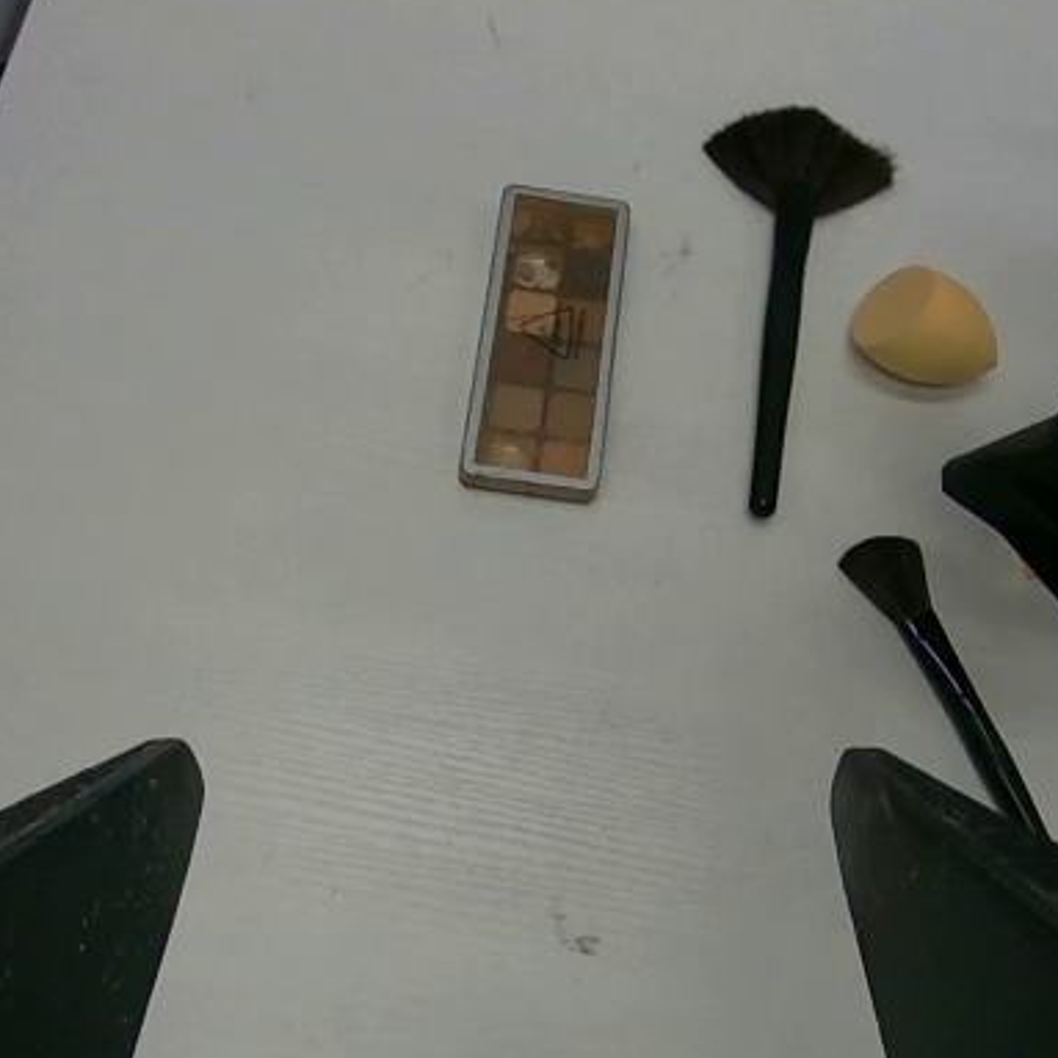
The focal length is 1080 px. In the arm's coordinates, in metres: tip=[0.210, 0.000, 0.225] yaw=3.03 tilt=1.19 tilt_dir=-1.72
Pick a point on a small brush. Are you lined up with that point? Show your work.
Small brush: pixel (791, 161)
Where the gripper would land if it went straight down: (480, 889)
Gap right in the image: about 0.121 m
Gap up in the image: about 0.292 m
Image right, in the arm's axes = (cos(yaw), sin(yaw)) = (cos(3.03), sin(3.03)) = (-0.994, 0.111)
Image up, in the arm's axes = (-sin(yaw), cos(yaw)) = (-0.111, -0.994)
Move = gap right * image right + gap up * image up = 0.121 * (-0.994, 0.111) + 0.292 * (-0.111, -0.994) = (-0.153, -0.277) m
Goal = tip + move = (0.210, 0.000) + (-0.153, -0.277) = (0.057, -0.277) m
Length of the move = sqrt((-0.153)^2 + (-0.277)^2) = 0.316 m
Lined up (within 0.02 m)? 0.316 >= 0.02, so no
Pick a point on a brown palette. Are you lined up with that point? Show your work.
Brown palette: pixel (540, 415)
Where the gripper would land if it went straight down: (480, 889)
Gap right in the image: about 0.018 m
Gap up in the image: about 0.171 m
Image right, in the arm's axes = (cos(yaw), sin(yaw)) = (cos(3.03), sin(3.03)) = (-0.994, 0.111)
Image up, in the arm's axes = (-sin(yaw), cos(yaw)) = (-0.111, -0.994)
Move = gap right * image right + gap up * image up = 0.018 * (-0.994, 0.111) + 0.171 * (-0.111, -0.994) = (-0.037, -0.168) m
Goal = tip + move = (0.210, 0.000) + (-0.037, -0.168) = (0.173, -0.168) m
Length of the move = sqrt((-0.037)^2 + (-0.168)^2) = 0.172 m
Lined up (within 0.02 m)? 0.172 >= 0.02, so no
